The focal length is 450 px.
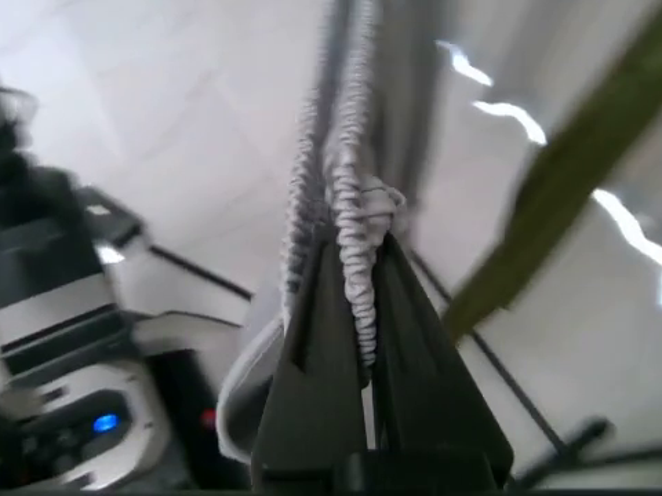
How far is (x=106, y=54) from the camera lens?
5.292ft

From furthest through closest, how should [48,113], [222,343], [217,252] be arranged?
[48,113], [217,252], [222,343]

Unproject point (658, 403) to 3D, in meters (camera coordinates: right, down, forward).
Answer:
(0.757, 0.359, 1.040)

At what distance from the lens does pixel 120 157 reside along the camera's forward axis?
1.353 metres

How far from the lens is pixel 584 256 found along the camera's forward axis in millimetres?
1239

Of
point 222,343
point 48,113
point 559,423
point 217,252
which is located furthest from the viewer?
point 48,113

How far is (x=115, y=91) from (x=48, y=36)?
44.3 cm

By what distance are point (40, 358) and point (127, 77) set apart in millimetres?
1323

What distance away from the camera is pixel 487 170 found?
139.0 cm

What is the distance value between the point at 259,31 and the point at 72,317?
150.5 cm

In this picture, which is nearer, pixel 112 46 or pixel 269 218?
pixel 269 218

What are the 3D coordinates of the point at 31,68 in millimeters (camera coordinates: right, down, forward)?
(-1079, -648, 1539)

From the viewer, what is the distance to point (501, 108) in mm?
1482

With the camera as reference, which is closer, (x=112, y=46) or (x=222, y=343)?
(x=222, y=343)

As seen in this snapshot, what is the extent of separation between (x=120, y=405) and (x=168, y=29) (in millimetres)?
1648

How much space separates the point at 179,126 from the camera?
56.78 inches

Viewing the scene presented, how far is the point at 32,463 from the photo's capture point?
0.464 metres

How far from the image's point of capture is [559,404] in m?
1.025

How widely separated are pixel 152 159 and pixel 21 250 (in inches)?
32.84

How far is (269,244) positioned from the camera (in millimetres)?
1211

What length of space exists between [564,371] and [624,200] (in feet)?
1.781

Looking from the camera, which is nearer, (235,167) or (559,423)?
(559,423)

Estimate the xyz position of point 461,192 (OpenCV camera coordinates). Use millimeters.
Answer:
(388, -167, 1340)
